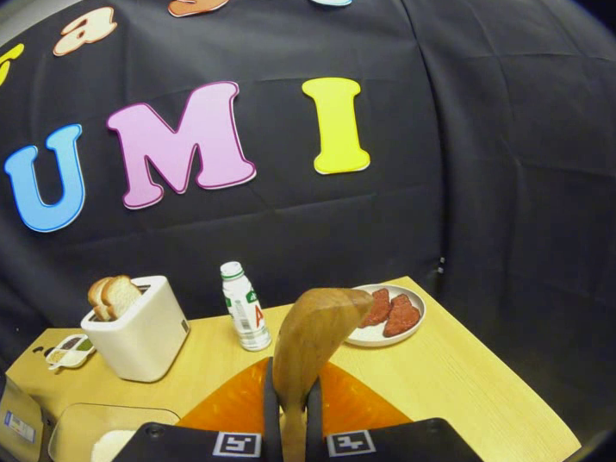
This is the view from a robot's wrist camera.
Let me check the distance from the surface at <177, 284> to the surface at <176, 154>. About 40.9 centimeters.
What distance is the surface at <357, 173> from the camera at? About 79.0 centimeters.
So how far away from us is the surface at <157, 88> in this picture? About 58.4 centimeters.
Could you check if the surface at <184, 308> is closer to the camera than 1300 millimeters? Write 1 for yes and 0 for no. 1
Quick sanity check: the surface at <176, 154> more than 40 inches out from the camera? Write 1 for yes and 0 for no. 0
